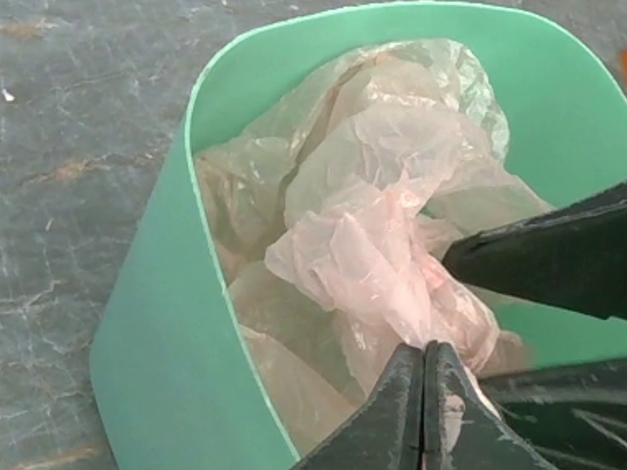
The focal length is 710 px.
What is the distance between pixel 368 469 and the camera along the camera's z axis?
0.08 meters

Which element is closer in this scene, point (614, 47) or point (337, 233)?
point (337, 233)

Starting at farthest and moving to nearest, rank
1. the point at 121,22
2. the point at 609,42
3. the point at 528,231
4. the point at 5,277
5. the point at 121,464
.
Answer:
the point at 609,42 → the point at 121,22 → the point at 5,277 → the point at 121,464 → the point at 528,231

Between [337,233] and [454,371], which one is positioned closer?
[454,371]

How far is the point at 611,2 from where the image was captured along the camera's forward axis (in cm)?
81.5

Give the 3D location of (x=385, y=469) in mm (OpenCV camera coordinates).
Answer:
(9, 28, 82)

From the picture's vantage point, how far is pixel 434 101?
24.2 centimetres

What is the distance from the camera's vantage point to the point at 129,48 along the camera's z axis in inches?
20.27

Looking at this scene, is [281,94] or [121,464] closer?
[281,94]

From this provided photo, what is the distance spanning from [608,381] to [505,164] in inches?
8.04

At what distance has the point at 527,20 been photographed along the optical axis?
0.29m

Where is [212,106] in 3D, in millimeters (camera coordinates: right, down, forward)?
(-30, -40, 234)

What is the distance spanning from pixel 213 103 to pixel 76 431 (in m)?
0.25

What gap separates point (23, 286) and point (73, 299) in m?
0.03

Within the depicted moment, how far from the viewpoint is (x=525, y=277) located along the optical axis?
0.716 feet

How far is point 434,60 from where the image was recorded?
10.52 inches

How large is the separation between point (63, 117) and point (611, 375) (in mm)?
399

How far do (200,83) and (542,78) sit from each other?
170 mm

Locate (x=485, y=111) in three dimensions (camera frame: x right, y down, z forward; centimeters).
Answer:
(6.8, -4.9, 27.5)

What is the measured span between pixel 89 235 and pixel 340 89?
0.25 metres

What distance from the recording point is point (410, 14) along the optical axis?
264 millimetres

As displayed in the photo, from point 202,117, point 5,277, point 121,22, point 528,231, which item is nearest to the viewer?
point 528,231

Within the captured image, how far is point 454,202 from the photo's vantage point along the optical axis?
0.23 m
